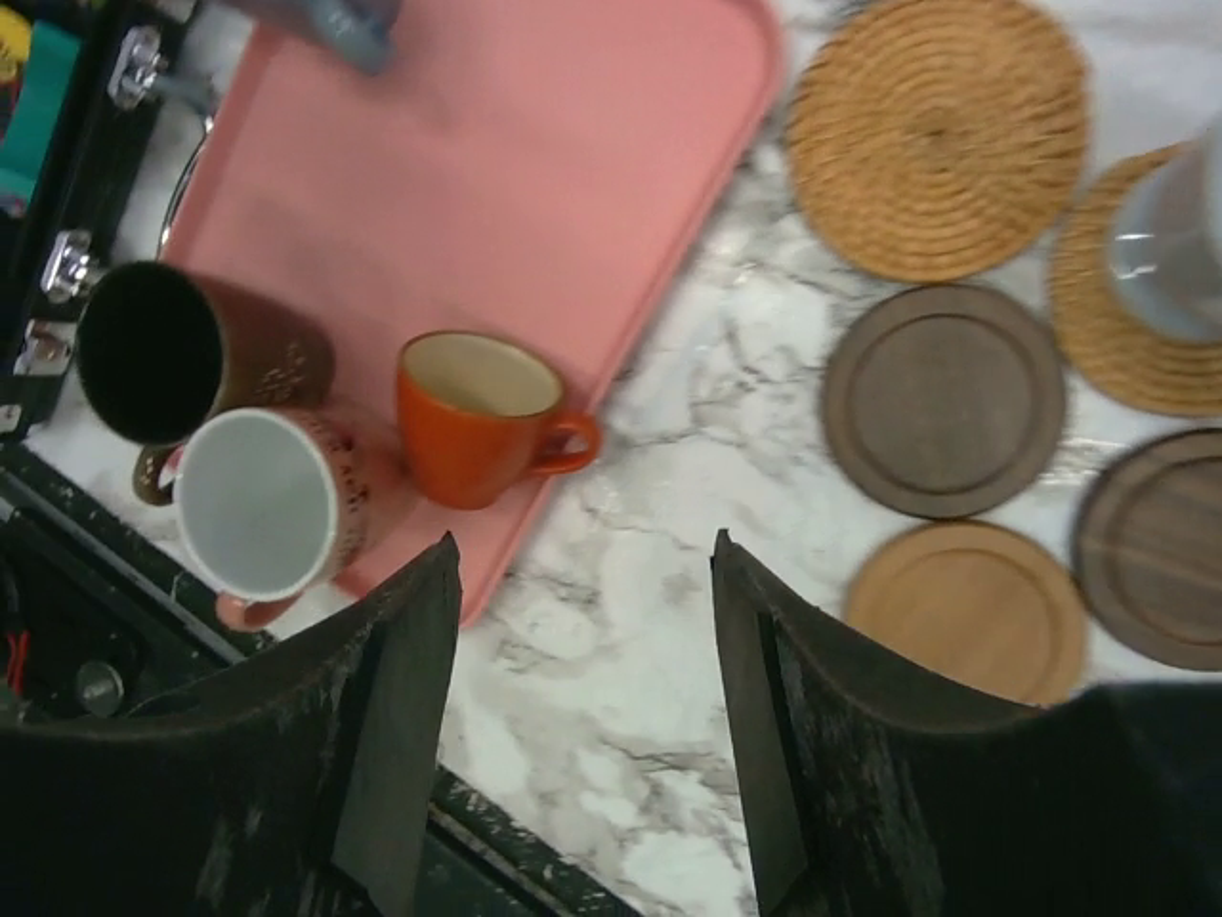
Question: Is it the white-lined cup seen at column 258, row 501 or the pale cup seen at column 1175, row 230 that's farther from the camera? Format: JSON
Answer: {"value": "white-lined cup"}

Question: How far apart are the light wooden coaster seen at column 965, row 612 and the marble table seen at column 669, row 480 in real space, point to point, in cm? A rough figure will do. Format: JSON
Answer: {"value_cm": 13}

Question: Camera-to-orange cup seen at column 480, row 409 range, in cm? A rough figure will do. Format: JSON
Answer: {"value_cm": 28}

Question: How far is the woven coaster seen at column 936, row 134 from where the picture was taken, in cm? A rough figure will do. Format: JSON
Answer: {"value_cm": 28}

Question: Width of the dark coaster seen at column 940, row 400 please. I need it in cm. A rough figure will do. Format: JSON
Answer: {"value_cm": 9}

